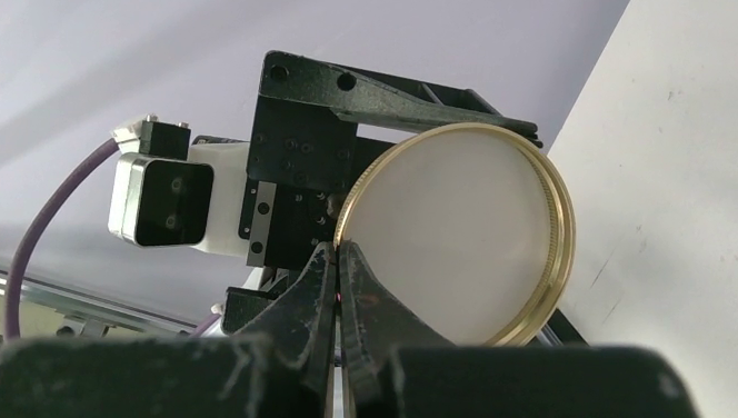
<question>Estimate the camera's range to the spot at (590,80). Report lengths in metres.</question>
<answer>Depth: 0.632 metres.</answer>
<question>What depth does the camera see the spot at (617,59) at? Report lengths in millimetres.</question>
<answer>I'd estimate 594 millimetres.</answer>
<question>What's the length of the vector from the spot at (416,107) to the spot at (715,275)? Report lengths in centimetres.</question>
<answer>Somewhere around 33.9 centimetres.</answer>
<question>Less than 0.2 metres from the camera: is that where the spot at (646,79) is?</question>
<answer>Nope</answer>
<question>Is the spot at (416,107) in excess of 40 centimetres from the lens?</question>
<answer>Nope</answer>
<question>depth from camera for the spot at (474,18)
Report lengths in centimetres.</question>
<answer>The spot at (474,18) sits about 62.9 centimetres away.</answer>
